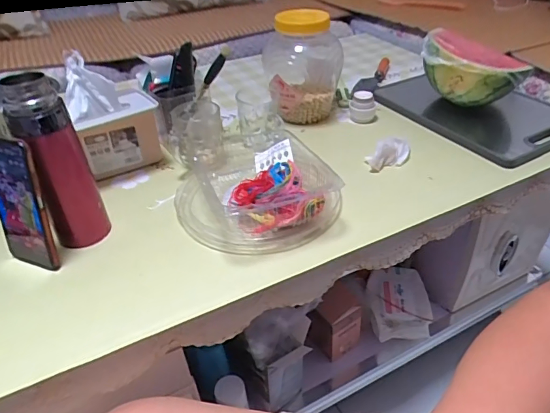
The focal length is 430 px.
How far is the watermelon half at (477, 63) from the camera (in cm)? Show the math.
Edge pixels: (423, 38), (523, 81)
Real size ~ 21.6 cm
Size in the image = sqrt((523 - 423)**2 + (81 - 38)**2) = 109 px
Distance = focal length * real size / size in the image = 430 * 21.6 / 109 = 85.2 cm
